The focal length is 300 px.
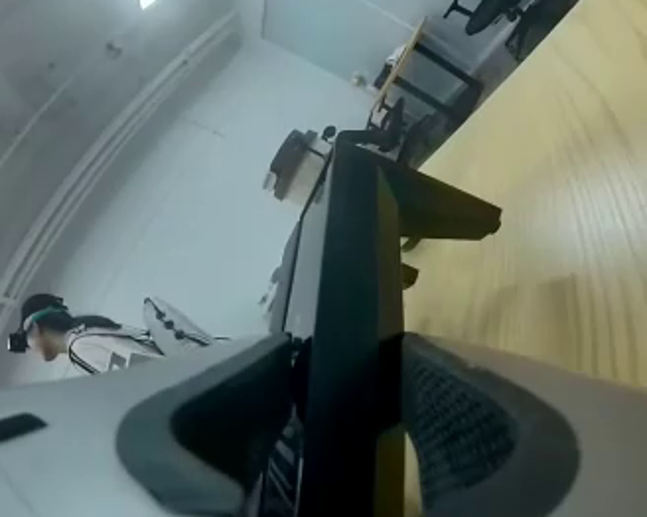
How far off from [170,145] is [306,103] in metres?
1.651

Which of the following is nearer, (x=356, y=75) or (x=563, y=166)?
(x=563, y=166)

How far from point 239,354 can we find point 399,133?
335.7 cm

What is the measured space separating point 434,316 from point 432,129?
3.075 metres

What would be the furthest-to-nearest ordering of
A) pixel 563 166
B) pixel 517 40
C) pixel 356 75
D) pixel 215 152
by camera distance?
1. pixel 215 152
2. pixel 356 75
3. pixel 517 40
4. pixel 563 166

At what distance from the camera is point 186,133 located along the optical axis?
3.032 m

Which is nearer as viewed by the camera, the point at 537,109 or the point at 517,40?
the point at 537,109

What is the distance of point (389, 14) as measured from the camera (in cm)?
213.4

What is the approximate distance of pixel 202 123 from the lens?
10.060 feet

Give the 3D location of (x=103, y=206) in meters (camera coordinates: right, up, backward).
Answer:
(-2.369, 0.460, -2.811)

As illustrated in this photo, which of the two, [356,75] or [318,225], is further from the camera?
[356,75]

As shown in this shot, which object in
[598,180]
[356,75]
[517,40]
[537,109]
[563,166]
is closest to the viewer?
[598,180]

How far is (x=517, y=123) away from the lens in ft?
0.758

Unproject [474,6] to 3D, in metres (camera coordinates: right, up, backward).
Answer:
(1.238, 2.015, -1.702)

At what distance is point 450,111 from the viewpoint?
221.4 centimetres

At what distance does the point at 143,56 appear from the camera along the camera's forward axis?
2.292 meters

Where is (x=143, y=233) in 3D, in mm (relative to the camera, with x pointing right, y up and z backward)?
(-1860, 193, -2861)

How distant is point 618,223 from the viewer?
113 mm

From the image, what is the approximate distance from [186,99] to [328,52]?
1.786m

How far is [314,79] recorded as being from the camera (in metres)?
3.225

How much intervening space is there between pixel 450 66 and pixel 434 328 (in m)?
2.663

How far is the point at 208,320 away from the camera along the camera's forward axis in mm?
2872

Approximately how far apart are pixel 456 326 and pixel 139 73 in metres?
3.486
